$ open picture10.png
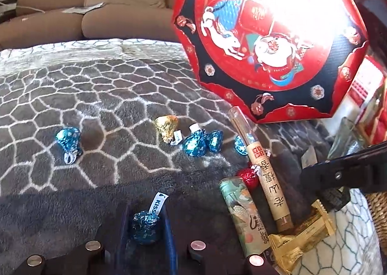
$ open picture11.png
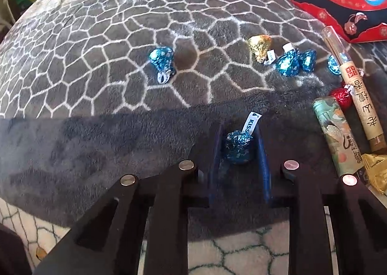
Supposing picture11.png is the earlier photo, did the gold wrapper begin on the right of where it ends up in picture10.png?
yes
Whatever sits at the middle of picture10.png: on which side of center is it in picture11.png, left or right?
right
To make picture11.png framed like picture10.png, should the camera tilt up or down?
up
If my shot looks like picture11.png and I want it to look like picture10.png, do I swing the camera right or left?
right
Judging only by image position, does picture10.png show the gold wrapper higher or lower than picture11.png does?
lower
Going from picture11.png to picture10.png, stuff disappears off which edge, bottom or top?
bottom
